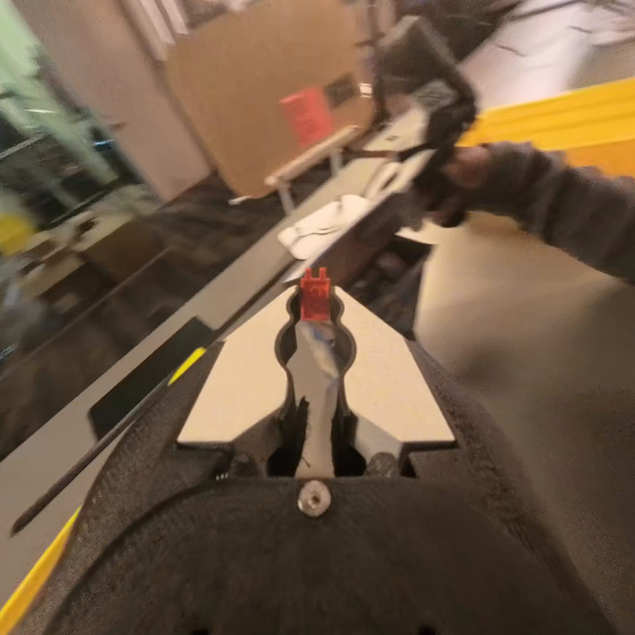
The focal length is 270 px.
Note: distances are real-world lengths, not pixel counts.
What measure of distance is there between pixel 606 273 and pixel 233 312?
0.57 metres

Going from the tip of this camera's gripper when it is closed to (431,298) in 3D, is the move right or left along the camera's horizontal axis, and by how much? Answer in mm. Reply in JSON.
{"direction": "right", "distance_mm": 177}

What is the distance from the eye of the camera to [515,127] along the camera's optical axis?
54.0 cm

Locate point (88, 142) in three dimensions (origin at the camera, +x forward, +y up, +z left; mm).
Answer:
(4017, 2646, 3459)

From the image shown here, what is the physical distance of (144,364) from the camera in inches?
20.81

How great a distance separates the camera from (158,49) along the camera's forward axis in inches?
117.58

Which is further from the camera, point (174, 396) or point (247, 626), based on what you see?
point (174, 396)

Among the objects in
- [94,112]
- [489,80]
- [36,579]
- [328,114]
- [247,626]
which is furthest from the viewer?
[94,112]

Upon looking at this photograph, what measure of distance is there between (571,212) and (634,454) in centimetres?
24.0

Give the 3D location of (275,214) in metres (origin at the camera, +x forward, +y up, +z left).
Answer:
(2.306, 0.889, 0.368)

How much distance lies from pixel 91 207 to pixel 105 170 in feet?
3.04

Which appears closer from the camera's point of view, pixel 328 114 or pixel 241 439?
pixel 241 439

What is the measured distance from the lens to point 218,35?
405mm

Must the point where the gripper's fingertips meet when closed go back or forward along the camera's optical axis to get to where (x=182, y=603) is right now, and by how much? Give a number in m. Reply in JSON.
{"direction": "back", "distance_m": 0.113}

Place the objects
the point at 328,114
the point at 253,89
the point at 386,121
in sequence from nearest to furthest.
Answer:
the point at 253,89 → the point at 328,114 → the point at 386,121

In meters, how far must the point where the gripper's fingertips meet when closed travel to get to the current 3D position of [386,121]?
1.31

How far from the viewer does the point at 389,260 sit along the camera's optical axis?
278mm

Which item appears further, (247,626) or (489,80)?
(489,80)

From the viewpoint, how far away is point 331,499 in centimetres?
5.1

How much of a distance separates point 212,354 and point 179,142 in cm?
444.7

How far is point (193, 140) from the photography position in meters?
3.58

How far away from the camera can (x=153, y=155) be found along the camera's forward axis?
130.67 inches

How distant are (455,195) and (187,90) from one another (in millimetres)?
424

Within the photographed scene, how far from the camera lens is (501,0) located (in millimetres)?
1465

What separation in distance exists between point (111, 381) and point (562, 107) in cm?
100.3

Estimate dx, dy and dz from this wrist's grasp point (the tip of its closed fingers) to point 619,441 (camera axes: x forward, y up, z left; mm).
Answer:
(93, -129, -278)

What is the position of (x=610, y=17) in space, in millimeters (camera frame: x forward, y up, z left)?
(869, 979, -955)
